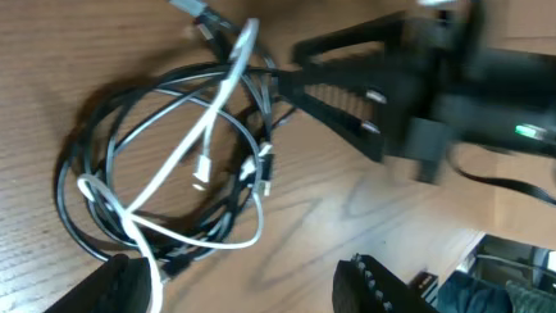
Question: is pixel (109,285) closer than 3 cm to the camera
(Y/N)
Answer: N

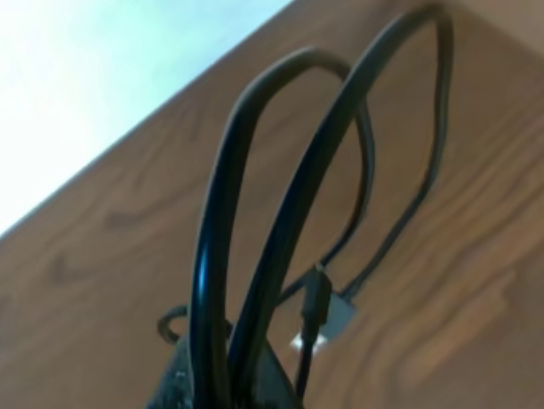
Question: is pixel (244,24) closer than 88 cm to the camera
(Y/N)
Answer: Y

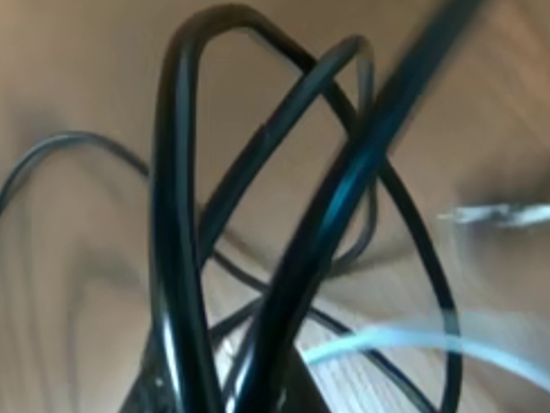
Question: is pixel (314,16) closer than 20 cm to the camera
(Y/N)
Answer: N

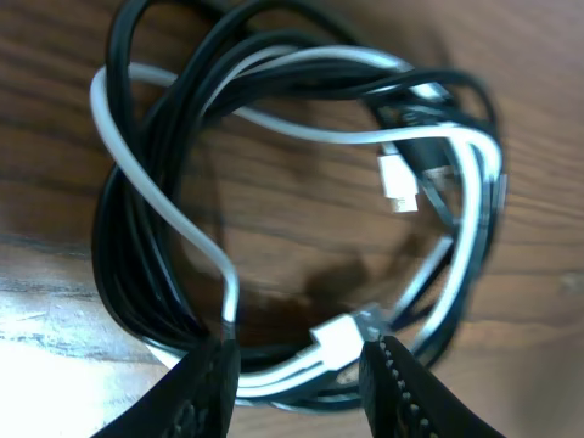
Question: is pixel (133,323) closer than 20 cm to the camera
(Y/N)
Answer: Y

